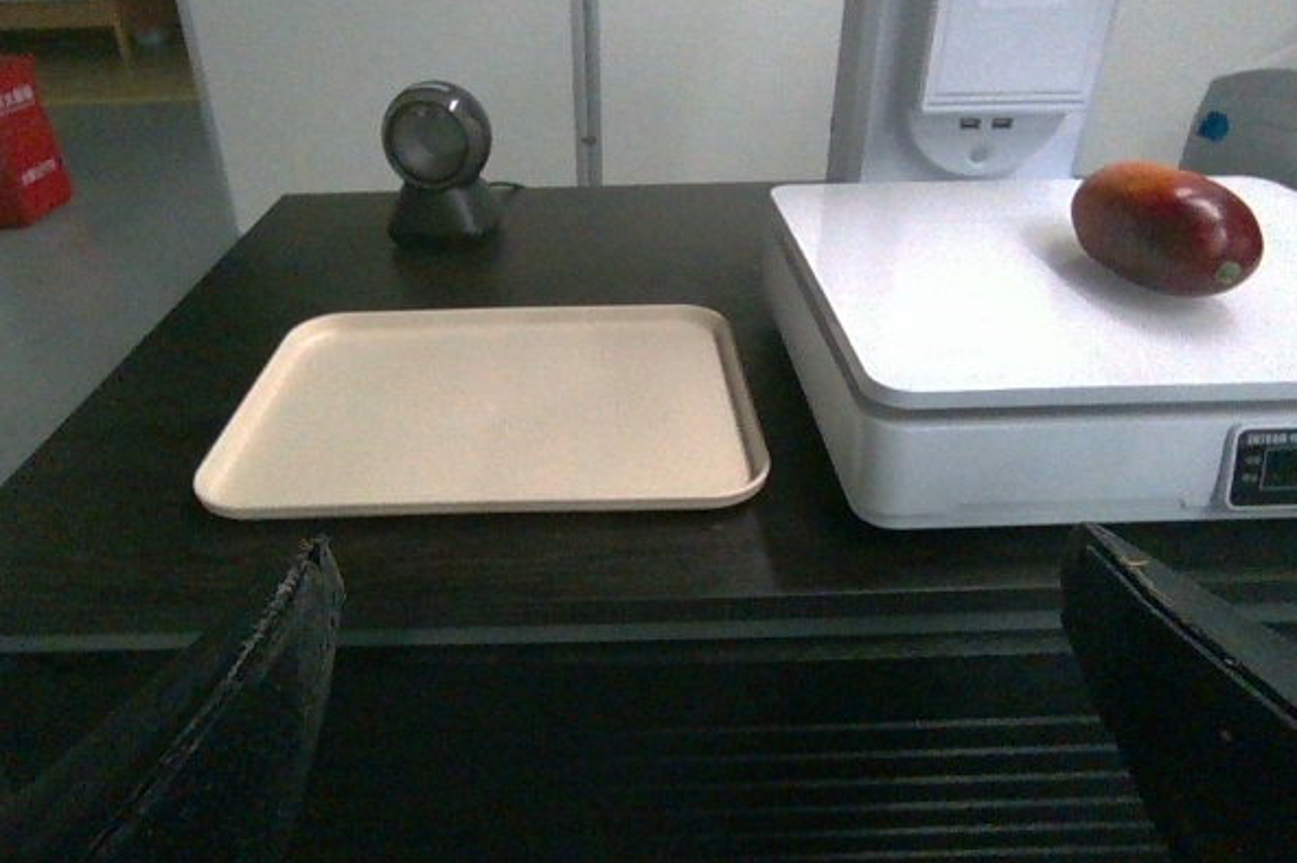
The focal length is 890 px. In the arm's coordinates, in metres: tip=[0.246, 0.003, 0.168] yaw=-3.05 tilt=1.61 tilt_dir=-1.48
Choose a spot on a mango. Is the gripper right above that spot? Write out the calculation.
Mango: at (1168, 228)
Spot straight below the gripper: below the picture
Gap right in the picture ≈ 0.257 m
Gap up in the picture ≈ 0.325 m
Picture right, in the arm's axes = (cos(yaw), sin(yaw)) = (cos(-3.05), sin(-3.05)) = (-0.996, -0.091)
Picture up, in the arm's axes = (-sin(yaw), cos(yaw)) = (0.091, -0.996)
Move = gap right * picture right + gap up * picture up = 0.257 * (-0.996, -0.091) + 0.325 * (0.091, -0.996) = (-0.226, -0.347) m
New position = tip + move = (0.246, 0.003) + (-0.226, -0.347) = (0.020, -0.344) m
Distance to move = sqrt((-0.226)^2 + (-0.347)^2) = 0.414 m
Lined up (within 0.02 m)? 0.414 >= 0.02, so no
